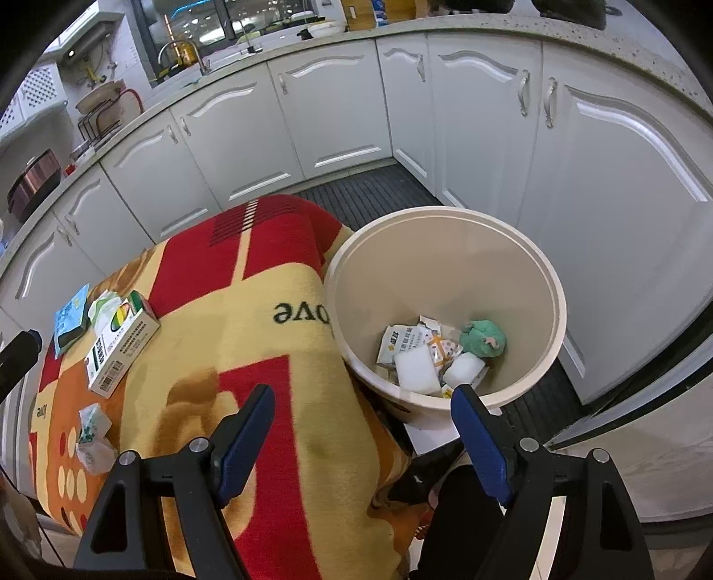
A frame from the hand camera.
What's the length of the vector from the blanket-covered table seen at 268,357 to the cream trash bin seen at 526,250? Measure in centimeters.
30.7 centimetres

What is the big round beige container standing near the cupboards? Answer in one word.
Bin

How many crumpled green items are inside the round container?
There is one crumpled green item inside it.

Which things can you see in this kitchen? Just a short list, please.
Cabinets, patterned blanket, small boxes, crumpled wrappers, round bin, cooking pot

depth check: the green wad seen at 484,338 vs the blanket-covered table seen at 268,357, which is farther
the green wad

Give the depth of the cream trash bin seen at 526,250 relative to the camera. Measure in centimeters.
28.5 centimetres

